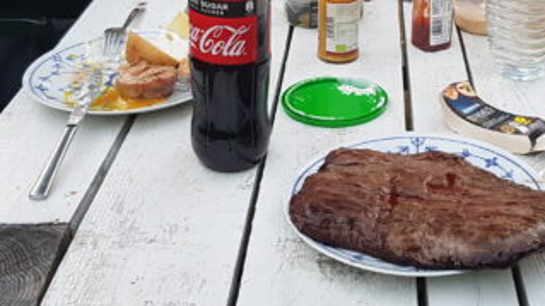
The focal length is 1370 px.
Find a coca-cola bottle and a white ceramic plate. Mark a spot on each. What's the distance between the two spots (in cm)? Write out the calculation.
Coca-cola bottle: pixel (229, 35), depth ≈ 126.2 cm
White ceramic plate: pixel (414, 147), depth ≈ 136.3 cm
Difference in the image plane ≈ 20.4 cm
Depth difference = 136.3 - 126.2 = 10.1 cm
Distance = sqrt(difference in the image plane^2 + depth difference^2) = sqrt(20.4^2 + 10.1^2) = 22.8 cm
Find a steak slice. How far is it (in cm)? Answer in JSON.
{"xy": [429, 211], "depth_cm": 120.6}
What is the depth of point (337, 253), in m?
1.191
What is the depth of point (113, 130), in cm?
141.1
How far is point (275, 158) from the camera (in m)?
1.367
